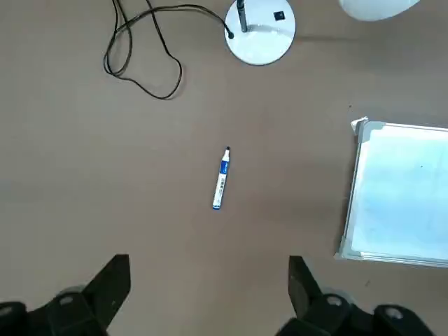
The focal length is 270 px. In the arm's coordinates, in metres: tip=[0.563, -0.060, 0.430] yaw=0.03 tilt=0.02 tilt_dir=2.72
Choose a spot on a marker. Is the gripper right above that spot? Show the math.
Marker: at (222, 178)
Where the gripper would land: (228, 171)
Error right in the image ~ -0.013 m
Error up in the image ~ -0.012 m
Image right, in the arm's axes = (cos(yaw), sin(yaw)) = (cos(0.03), sin(0.03)) = (1.000, 0.030)
Image up, in the arm's axes = (-sin(yaw), cos(yaw)) = (-0.030, 1.000)
Move = error right * image right + error up * image up = -0.013 * (1.000, 0.030) + (-0.012) * (-0.030, 1.000) = (-0.013, -0.012) m
Target = tip + move = (0.563, -0.060) + (-0.013, -0.012) = (0.550, -0.072) m
Length of the move = sqrt((-0.013)**2 + (-0.012)**2) = 0.018 m
Lined up (within 0.02 m)? 0.018 < 0.02, so yes
